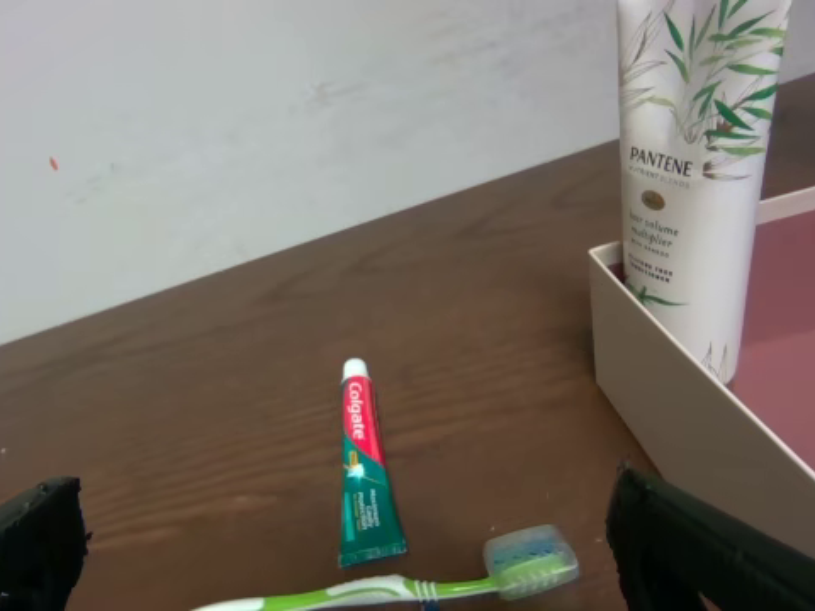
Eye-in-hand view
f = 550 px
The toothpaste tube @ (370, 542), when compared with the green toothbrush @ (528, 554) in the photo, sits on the left.
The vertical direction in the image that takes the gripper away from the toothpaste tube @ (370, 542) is up.
